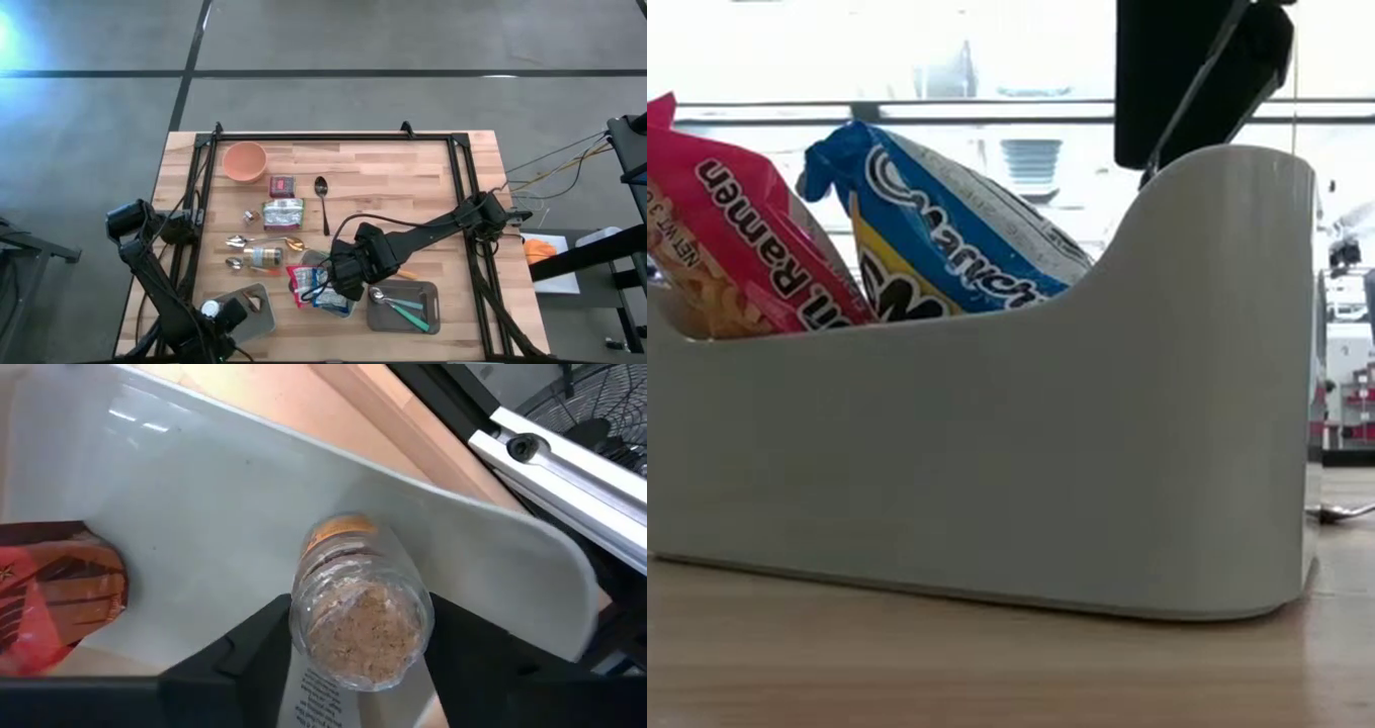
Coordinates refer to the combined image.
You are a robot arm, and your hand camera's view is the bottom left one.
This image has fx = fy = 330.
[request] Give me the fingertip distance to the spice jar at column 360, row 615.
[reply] 28 mm.
